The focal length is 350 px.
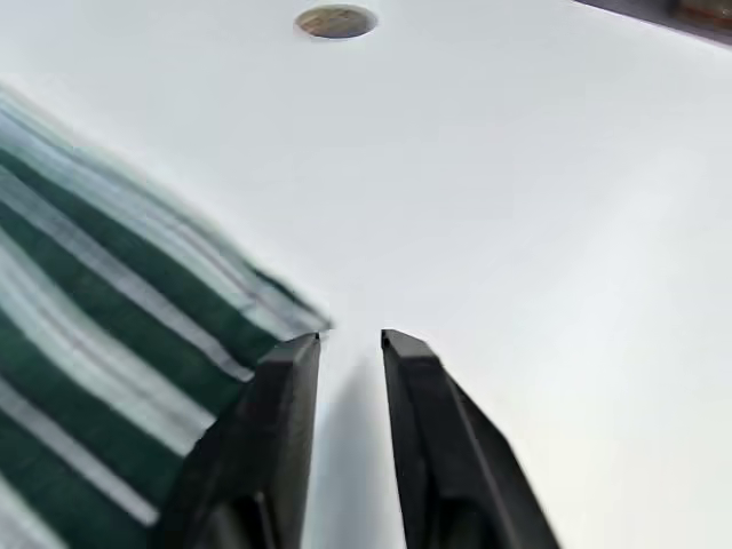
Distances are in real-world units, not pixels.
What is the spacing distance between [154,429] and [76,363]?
4.7cm

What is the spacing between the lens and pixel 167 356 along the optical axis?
12.7 cm

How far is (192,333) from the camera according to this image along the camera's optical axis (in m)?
0.131

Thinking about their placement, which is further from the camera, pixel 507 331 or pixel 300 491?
pixel 507 331

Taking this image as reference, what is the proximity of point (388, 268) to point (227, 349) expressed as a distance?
0.071m

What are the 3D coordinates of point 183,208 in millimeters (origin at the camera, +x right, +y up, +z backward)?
(-85, 44, -165)

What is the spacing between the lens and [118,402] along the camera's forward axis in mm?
120

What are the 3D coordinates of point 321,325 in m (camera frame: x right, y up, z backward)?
(-0.016, -0.010, -0.133)

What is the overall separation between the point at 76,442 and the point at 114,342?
35 millimetres

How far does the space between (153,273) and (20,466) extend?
7.9cm

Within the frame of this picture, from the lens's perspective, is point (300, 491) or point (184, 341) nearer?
point (300, 491)

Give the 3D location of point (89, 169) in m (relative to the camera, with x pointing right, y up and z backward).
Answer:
(-0.142, 0.068, -0.180)

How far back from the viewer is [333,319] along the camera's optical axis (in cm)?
13.1

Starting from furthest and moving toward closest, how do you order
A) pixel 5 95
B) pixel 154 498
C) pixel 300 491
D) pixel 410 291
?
pixel 5 95
pixel 410 291
pixel 154 498
pixel 300 491

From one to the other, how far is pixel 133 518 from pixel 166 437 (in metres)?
0.024

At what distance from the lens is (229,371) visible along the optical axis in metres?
0.123

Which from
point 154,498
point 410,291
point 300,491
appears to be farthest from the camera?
point 410,291

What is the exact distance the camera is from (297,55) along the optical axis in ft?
0.781

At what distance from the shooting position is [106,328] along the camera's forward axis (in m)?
0.135

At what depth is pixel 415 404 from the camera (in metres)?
0.067

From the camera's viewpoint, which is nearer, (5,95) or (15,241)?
(15,241)

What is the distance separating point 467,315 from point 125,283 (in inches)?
5.49

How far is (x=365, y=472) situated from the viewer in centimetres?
10.7
